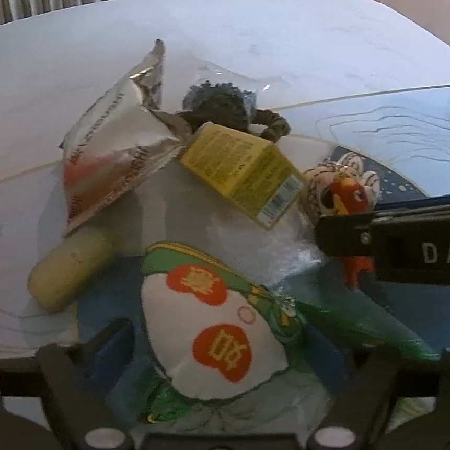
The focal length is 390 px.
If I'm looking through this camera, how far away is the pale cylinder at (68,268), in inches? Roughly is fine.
The pale cylinder at (68,268) sits about 7 in away.
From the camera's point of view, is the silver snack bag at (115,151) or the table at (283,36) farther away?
The table is farther.
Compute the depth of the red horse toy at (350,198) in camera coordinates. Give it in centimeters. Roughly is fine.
It's 19 cm away.
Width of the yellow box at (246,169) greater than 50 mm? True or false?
false
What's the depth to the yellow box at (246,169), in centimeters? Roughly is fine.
Roughly 17 cm.
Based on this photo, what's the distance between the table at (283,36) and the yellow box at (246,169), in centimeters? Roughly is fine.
~29 cm
